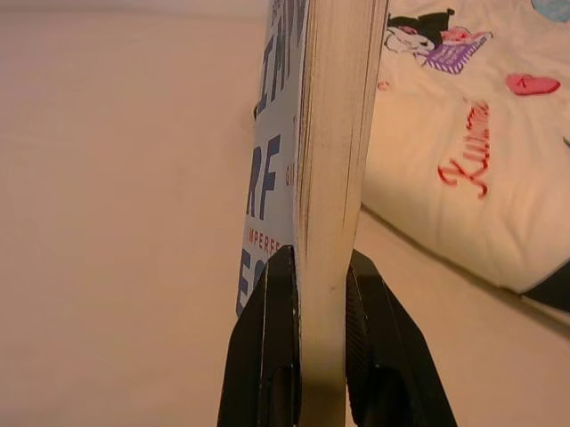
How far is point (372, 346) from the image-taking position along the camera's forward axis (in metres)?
0.067

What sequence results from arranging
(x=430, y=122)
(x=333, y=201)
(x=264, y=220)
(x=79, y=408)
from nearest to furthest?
1. (x=333, y=201)
2. (x=264, y=220)
3. (x=79, y=408)
4. (x=430, y=122)

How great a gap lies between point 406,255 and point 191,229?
0.196 meters

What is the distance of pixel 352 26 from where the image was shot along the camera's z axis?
0.082 meters

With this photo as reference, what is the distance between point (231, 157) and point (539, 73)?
50.3 cm

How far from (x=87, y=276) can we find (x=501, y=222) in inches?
13.25

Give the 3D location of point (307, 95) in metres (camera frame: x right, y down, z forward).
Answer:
(0.005, -0.026, 0.083)

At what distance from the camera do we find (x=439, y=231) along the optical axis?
0.323 meters

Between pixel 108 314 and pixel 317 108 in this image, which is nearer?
pixel 317 108

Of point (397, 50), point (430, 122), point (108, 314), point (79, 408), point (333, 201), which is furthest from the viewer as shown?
point (397, 50)

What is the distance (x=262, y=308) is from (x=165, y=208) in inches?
11.77

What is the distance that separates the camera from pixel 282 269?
0.084 meters

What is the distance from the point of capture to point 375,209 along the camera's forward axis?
357 millimetres

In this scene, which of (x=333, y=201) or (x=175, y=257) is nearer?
(x=333, y=201)

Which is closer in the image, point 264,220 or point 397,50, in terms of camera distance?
point 264,220

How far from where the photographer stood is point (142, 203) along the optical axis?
355 millimetres

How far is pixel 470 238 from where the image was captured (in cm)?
30.9

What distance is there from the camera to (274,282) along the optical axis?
0.261 feet

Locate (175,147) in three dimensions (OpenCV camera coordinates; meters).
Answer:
(-0.129, -0.072, 0.427)

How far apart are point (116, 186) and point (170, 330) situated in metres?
0.180

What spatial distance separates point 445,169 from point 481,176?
0.030 m

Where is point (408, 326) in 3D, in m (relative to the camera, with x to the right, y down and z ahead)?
(0.024, 0.023, 0.071)

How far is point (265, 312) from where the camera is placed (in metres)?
0.072
